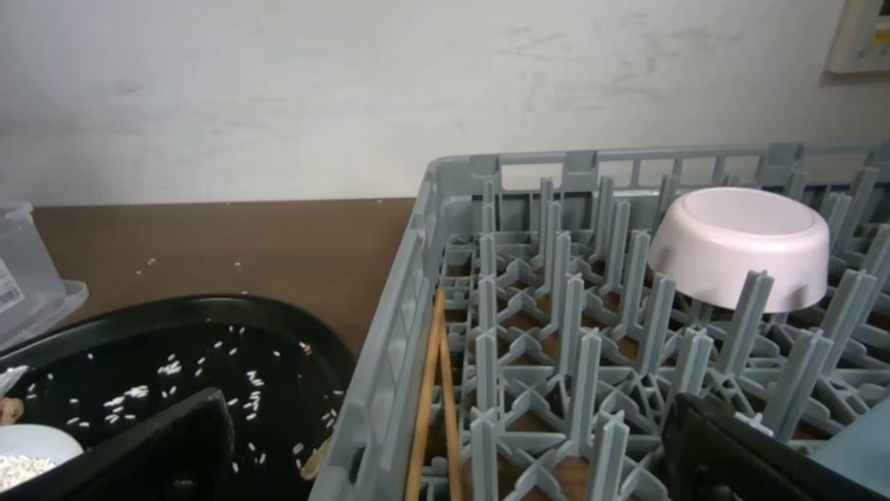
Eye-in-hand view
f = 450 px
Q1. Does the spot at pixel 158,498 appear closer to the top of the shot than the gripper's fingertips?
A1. No.

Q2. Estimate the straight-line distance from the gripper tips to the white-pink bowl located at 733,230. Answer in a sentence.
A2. Distance from the claw tips to the white-pink bowl located at 733,230 is estimated at 11.4 inches.

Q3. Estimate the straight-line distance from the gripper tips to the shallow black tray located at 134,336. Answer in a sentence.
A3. Distance from the claw tips to the shallow black tray located at 134,336 is estimated at 16.3 inches.

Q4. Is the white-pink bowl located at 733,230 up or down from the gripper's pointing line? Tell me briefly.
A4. It's down.

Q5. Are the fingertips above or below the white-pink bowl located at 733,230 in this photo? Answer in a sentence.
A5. In the photo, the fingertips are below the white-pink bowl located at 733,230.

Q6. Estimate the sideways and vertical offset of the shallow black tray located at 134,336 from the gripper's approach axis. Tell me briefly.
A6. You'd move 10.9 inches left and 6.6 inches down.

